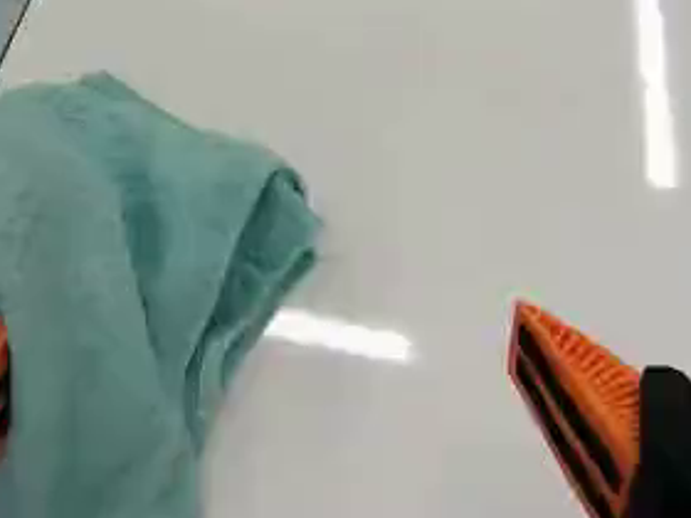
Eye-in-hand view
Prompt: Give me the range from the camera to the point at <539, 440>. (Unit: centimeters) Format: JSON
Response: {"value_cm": 25.3}

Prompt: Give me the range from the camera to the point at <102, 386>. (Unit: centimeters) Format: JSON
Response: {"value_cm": 18.1}

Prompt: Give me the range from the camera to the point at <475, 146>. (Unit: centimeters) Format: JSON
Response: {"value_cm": 30.2}

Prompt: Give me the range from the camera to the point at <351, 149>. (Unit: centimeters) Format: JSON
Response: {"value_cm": 29.4}

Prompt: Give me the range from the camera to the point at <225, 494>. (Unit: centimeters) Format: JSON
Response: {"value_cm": 23.0}

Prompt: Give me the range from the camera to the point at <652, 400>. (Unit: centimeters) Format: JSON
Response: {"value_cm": 13.6}

